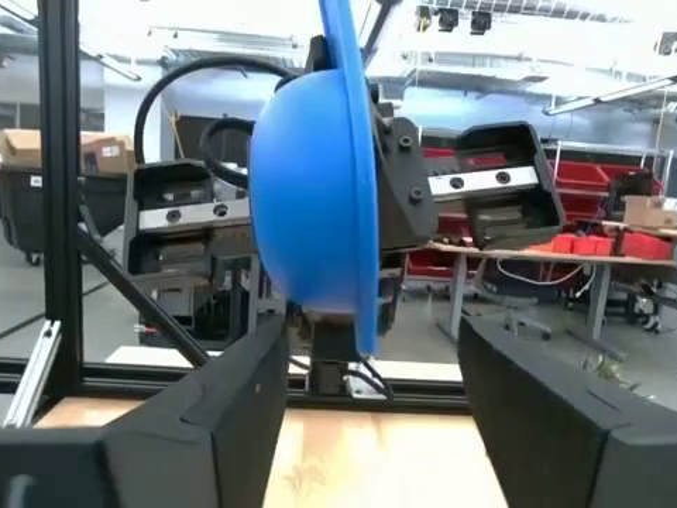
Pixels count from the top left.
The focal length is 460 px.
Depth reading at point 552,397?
0.07 meters.
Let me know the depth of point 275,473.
0.48 meters.
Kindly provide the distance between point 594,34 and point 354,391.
5.06 meters.
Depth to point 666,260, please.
3.13 meters.
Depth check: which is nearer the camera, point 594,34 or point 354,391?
Point 354,391.
